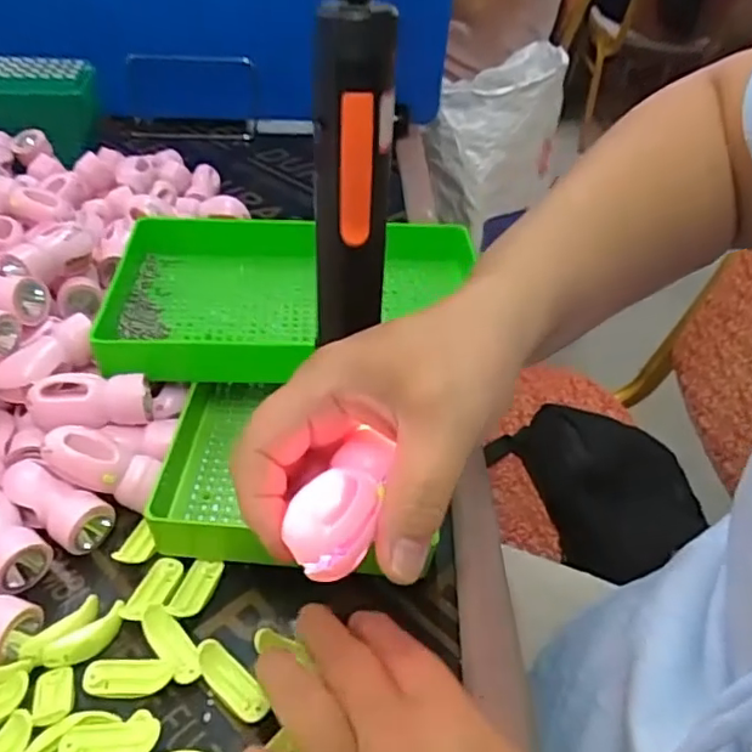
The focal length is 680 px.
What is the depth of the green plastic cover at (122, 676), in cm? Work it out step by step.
Edges: (81, 679), (172, 678)
True size: about 4.1 cm
Size in the image = sqrt((172 - 81)^2 + (679 - 678)^2) = 91 px
Depth = focal length * true size / size in the image = 680 * 4.1 / 91 = 30.6 cm
